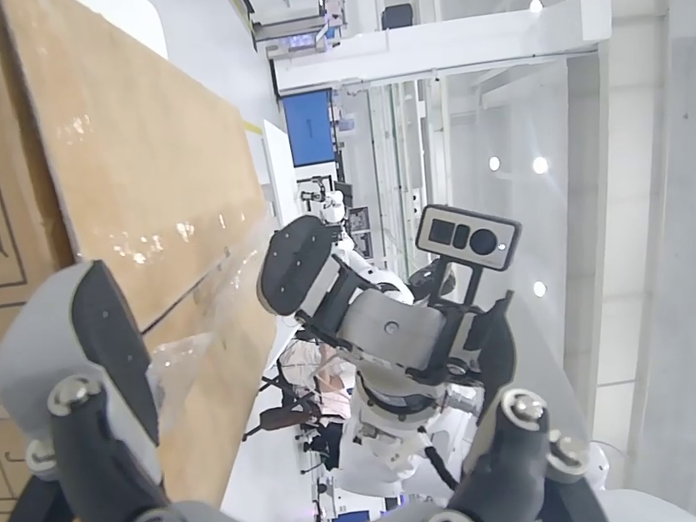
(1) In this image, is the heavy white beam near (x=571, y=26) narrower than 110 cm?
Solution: Yes
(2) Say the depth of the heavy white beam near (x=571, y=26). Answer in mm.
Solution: 3714 mm
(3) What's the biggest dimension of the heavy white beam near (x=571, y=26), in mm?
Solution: 3924 mm
